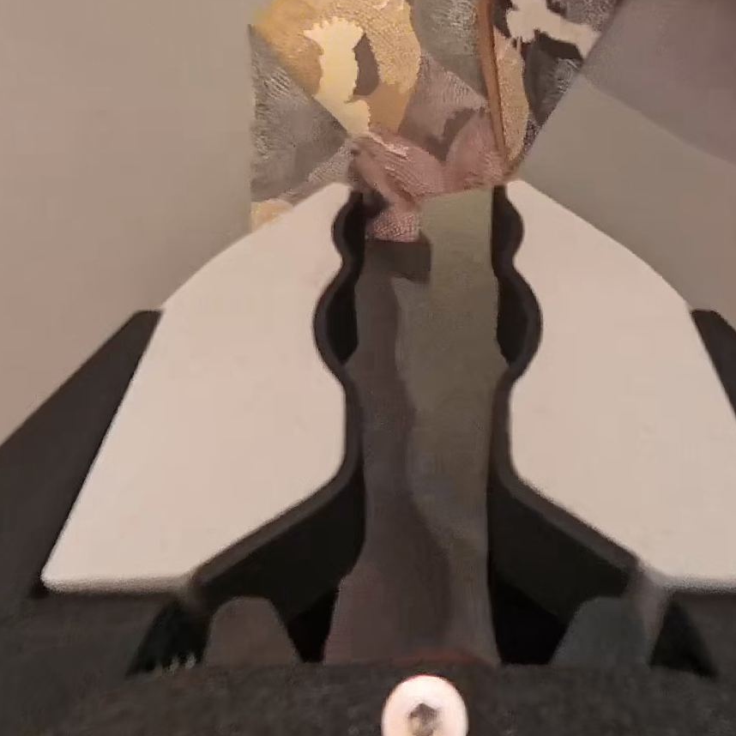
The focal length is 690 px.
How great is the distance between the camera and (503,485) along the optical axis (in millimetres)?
74

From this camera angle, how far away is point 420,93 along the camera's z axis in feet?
0.50

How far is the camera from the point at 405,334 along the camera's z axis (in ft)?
0.50

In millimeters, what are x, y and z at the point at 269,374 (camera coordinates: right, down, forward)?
(-11, -1, 87)

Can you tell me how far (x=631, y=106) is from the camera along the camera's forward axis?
147 millimetres

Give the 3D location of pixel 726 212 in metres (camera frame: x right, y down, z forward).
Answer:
(0.082, -0.036, 0.144)

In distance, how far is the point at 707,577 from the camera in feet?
0.21

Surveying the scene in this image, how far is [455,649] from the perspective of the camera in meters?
0.15

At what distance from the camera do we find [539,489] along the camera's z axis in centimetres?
7.2

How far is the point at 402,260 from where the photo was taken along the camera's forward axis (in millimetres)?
153

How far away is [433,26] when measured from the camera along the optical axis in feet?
0.50
